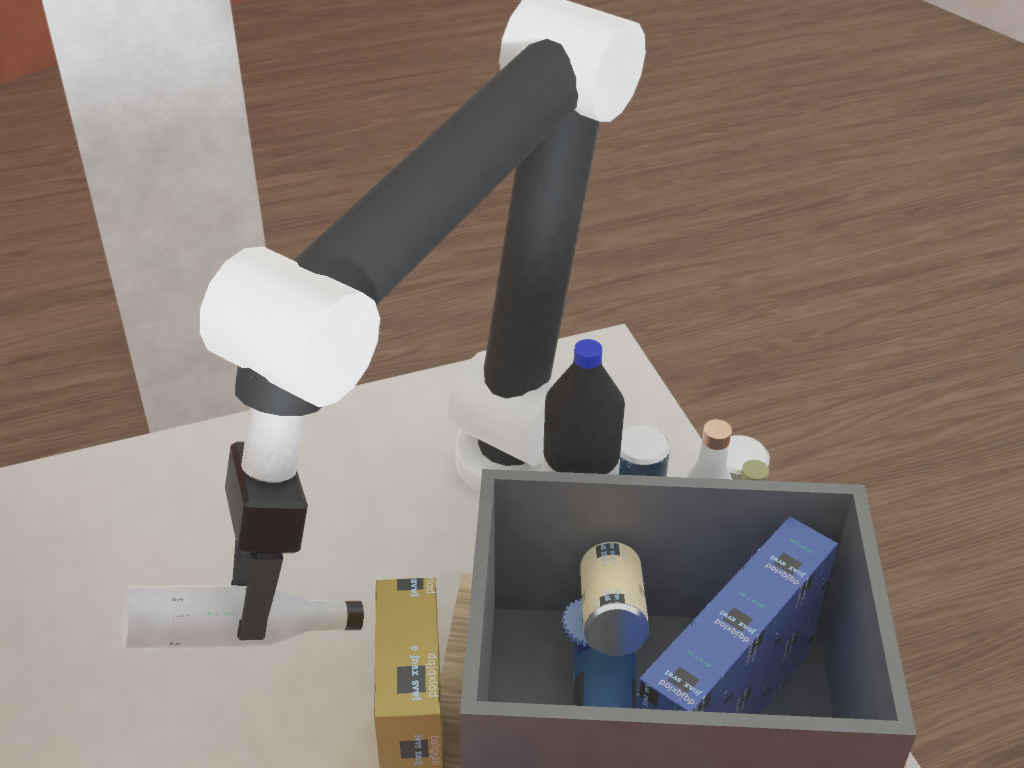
sensor-to-bottle @ (222,616) distance: 1.25 meters
more distant: the box @ (407,674) or the spot at pixel (617,9): the spot at pixel (617,9)
direct distance the bottle @ (222,616)–the can @ (613,599): 0.38 meters
the spot at pixel (69,177) to the can @ (613,599) depth separation: 1.94 meters
the spot at pixel (604,694) observed depth: 1.34 meters
